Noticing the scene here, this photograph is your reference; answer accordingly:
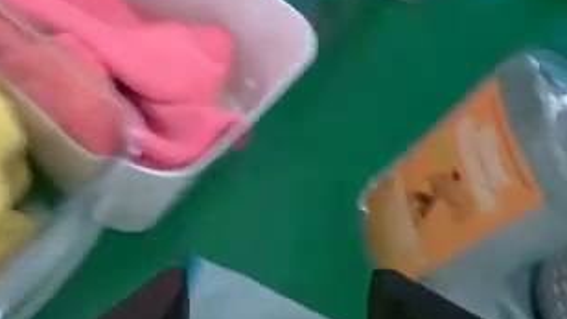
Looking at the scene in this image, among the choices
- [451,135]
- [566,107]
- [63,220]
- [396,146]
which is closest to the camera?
[63,220]

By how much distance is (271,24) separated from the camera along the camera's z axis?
33.2 cm

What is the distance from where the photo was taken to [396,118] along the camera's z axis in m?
0.437

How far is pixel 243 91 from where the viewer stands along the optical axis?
13.75 inches

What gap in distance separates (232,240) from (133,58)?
115 mm

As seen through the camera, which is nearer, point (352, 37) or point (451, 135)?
point (451, 135)

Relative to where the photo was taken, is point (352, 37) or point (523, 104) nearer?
point (523, 104)

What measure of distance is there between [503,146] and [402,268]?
9.3 cm

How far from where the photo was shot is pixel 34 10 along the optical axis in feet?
0.867

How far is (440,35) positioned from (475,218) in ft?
0.846

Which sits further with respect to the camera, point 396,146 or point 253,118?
point 396,146

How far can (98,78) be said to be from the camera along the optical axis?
0.271 metres

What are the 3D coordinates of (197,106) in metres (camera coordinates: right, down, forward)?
(-0.045, -0.027, 0.306)

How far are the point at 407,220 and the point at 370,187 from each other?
0.045 meters

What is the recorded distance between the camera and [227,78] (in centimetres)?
33.6

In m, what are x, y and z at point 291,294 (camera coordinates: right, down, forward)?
(0.004, 0.075, 0.331)

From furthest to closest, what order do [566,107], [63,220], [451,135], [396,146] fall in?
1. [396,146]
2. [451,135]
3. [566,107]
4. [63,220]

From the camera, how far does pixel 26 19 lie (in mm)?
265

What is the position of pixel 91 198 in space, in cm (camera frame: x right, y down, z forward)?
(-7.3, 1.5, 21.8)

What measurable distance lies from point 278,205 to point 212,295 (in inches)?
3.10

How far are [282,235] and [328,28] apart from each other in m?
0.180

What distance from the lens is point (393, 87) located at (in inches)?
17.76

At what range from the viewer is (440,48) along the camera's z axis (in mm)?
498
